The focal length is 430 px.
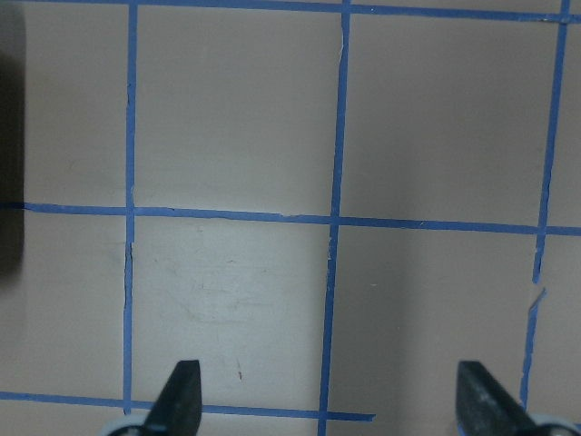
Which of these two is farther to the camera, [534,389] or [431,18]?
[534,389]

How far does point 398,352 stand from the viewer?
50.9cm

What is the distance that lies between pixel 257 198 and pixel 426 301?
0.762ft

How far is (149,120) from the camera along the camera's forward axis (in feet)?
1.571

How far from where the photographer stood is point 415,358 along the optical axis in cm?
51.0

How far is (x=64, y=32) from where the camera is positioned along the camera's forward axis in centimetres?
46.6

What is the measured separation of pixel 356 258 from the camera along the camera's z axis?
1.628 feet

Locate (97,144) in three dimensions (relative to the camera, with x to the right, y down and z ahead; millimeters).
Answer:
(-228, -82, 484)

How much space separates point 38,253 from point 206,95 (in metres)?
0.273

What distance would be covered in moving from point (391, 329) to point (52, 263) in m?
0.411

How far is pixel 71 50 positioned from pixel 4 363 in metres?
0.384

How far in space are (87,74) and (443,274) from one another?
1.524 ft

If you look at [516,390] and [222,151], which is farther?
[516,390]

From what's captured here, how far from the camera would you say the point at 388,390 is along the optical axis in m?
0.515

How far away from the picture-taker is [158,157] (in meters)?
0.485

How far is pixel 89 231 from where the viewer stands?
0.497 metres

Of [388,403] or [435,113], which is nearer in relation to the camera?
[435,113]

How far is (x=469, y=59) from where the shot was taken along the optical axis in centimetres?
46.4

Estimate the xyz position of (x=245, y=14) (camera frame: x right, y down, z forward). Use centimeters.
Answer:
(-5.7, -22.0, 46.1)

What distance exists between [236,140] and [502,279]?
0.348 meters

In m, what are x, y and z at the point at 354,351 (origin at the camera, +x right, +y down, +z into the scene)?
(0.068, 0.161, 0.510)
